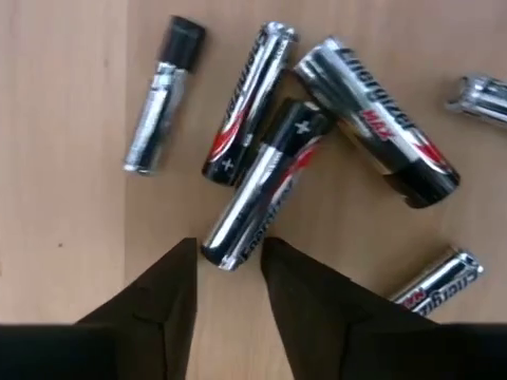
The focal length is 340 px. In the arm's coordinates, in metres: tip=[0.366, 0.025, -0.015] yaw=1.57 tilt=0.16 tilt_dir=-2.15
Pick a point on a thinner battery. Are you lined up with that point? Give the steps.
Thinner battery: pixel (300, 126)
Spot straight below the gripper: (239, 253)
Error right in the image ≈ 0.015 m
Error up in the image ≈ 0.041 m
Image right, in the arm's axes = (cos(yaw), sin(yaw)) = (cos(1.57), sin(1.57)) = (0.001, 1.000)
Image up, in the arm's axes = (-sin(yaw), cos(yaw)) = (-1.000, 0.001)
Move = error right × image right + error up × image up = 0.015 × (0.001, 1.000) + 0.041 × (-1.000, 0.001) = (-0.041, 0.015) m
Target = tip + move = (0.366, 0.025) + (-0.041, 0.015) = (0.325, 0.040) m
Length of the move = √((-0.041)² + 0.015²) = 0.044 m
Lined up (within 0.02 m)? 0.044 ≥ 0.02, so no
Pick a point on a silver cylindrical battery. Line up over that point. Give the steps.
Silver cylindrical battery: pixel (490, 100)
Spot straight below the gripper: (239, 253)
Error right in the image ≈ 0.056 m
Error up in the image ≈ 0.047 m
Image right, in the arm's axes = (cos(yaw), sin(yaw)) = (cos(1.57), sin(1.57)) = (0.001, 1.000)
Image up, in the arm's axes = (-sin(yaw), cos(yaw)) = (-1.000, 0.001)
Move = error right × image right + error up × image up = 0.056 × (0.001, 1.000) + 0.047 × (-1.000, 0.001) = (-0.047, 0.056) m
Target = tip + move = (0.366, 0.025) + (-0.047, 0.056) = (0.319, 0.081) m
Length of the move = √((-0.047)² + 0.056²) = 0.073 m
Lined up to begin with (within 0.02 m)? 0.073 ≥ 0.02, so no
